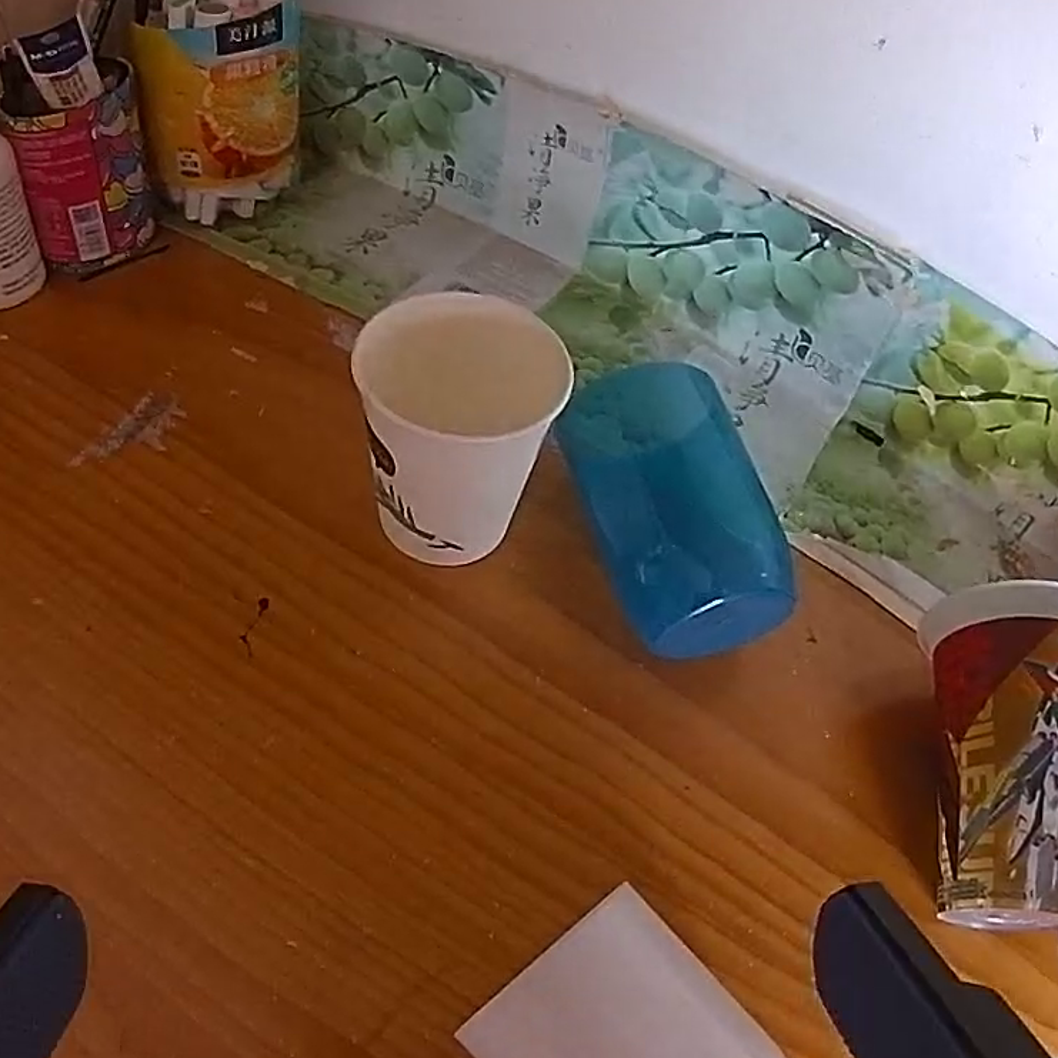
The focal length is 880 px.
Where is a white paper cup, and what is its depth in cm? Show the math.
Pixel: (467, 379)
Opposite edges: (448, 294), (496, 546)
Size in pixels = √((496 - 448)² + (546 - 294)²) = 257 px
True size ≈ 9.4 cm
Depth = focal length · true size / size in pixels = 880 · 9.4 / 257 = 32.2 cm
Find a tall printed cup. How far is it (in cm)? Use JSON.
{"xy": [1023, 656], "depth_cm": 25.6}
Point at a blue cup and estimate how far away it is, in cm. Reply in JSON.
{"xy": [673, 494], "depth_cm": 29.9}
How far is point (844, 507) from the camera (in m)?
0.37
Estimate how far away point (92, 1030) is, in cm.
24.4
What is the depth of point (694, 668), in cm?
32.5
